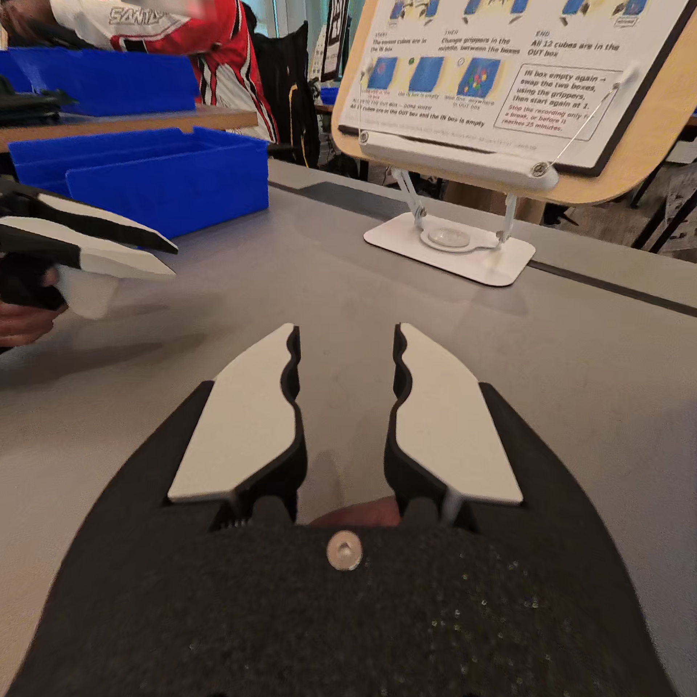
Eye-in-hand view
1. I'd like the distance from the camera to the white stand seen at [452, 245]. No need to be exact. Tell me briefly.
Depth: 42 centimeters.
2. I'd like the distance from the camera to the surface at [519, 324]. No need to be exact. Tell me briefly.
Depth: 31 centimeters.
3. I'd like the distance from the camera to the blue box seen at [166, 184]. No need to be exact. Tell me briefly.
Depth: 38 centimeters.
